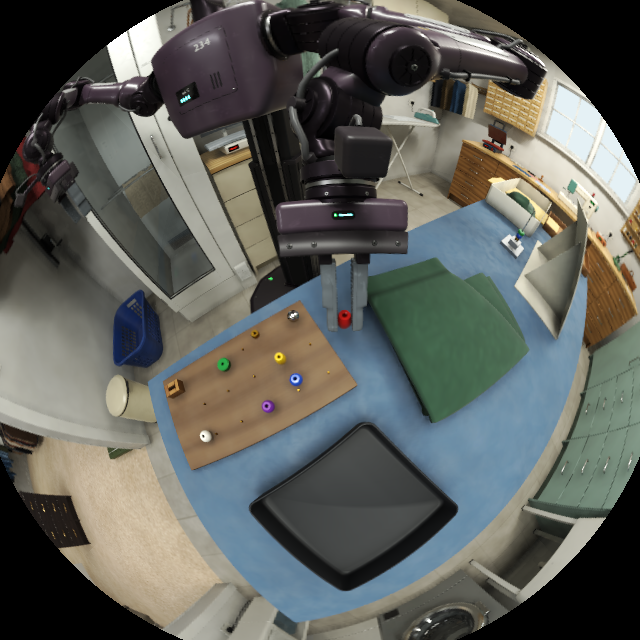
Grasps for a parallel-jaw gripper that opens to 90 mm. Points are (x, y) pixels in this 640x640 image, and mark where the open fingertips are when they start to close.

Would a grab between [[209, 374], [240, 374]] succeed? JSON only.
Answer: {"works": false, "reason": "slips"}

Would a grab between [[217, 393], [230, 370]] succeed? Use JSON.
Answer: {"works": false, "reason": "finger_hits_object"}

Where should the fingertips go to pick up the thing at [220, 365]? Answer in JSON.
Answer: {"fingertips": [[219, 377], [231, 354]]}

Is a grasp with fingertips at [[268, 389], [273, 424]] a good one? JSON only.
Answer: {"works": true}

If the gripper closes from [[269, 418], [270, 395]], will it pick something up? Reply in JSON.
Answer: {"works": true}

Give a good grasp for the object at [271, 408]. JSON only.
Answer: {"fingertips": [[258, 407], [282, 406]]}

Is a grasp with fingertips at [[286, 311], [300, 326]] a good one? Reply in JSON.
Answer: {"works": true}

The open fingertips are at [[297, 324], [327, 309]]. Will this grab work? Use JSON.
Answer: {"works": false, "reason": "finger_hits_object"}

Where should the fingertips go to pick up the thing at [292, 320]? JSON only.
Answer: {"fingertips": [[283, 322], [304, 314]]}

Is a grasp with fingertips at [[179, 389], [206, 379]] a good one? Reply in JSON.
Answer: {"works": false, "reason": "finger_hits_object"}

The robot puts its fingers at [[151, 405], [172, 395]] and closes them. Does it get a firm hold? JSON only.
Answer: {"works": false, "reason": "finger_hits_object"}

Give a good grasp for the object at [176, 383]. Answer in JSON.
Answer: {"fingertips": [[173, 378], [179, 400]]}

